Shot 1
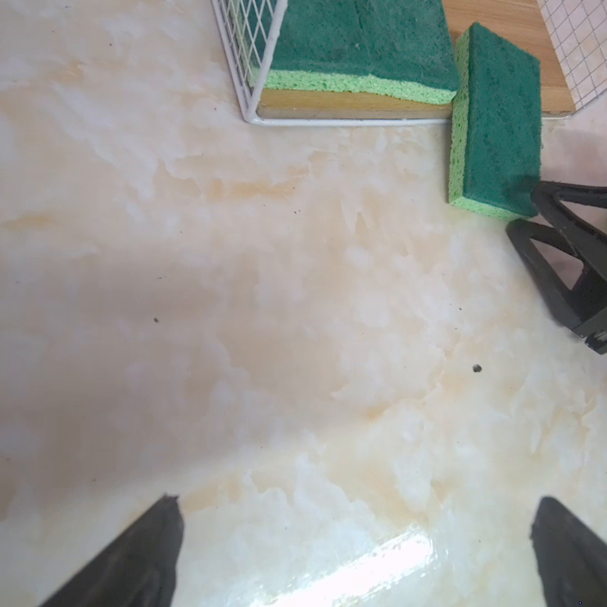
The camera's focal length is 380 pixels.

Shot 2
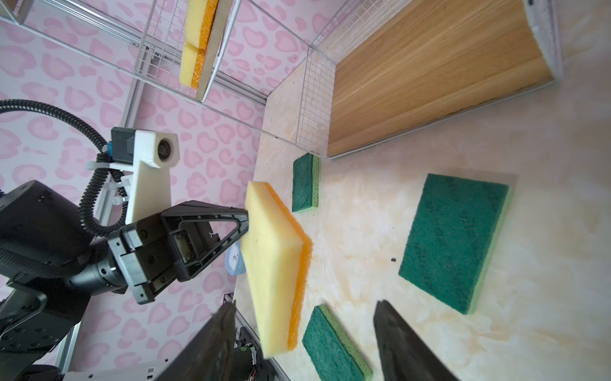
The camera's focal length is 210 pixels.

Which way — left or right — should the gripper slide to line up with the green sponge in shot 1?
right
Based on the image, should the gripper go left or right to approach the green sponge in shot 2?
right
